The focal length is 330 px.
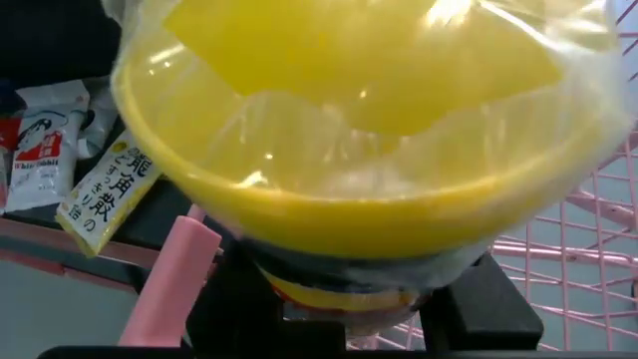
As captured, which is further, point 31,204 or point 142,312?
point 31,204

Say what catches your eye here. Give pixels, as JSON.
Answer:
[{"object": "yellow lid", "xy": [349, 130]}]

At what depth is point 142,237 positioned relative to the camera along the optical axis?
0.434 meters

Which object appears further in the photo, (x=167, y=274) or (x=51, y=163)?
(x=51, y=163)

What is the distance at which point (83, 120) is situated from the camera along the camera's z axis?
53.2cm

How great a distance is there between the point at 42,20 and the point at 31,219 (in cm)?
31.8

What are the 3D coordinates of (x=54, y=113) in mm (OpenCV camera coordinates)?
(-433, -113, 541)

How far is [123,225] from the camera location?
1.470 feet

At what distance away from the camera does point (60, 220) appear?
0.466 metres

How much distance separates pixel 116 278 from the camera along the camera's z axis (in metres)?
0.888

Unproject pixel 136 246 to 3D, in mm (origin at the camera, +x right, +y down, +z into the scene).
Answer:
(-237, 87, 432)

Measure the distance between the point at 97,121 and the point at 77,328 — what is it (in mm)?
715

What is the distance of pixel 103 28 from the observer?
1.647 ft

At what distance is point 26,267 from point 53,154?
2.744 feet

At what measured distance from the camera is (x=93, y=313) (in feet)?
3.061

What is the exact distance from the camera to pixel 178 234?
0.160 meters

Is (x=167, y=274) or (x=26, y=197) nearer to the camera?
(x=167, y=274)

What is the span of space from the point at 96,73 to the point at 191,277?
2.059 feet
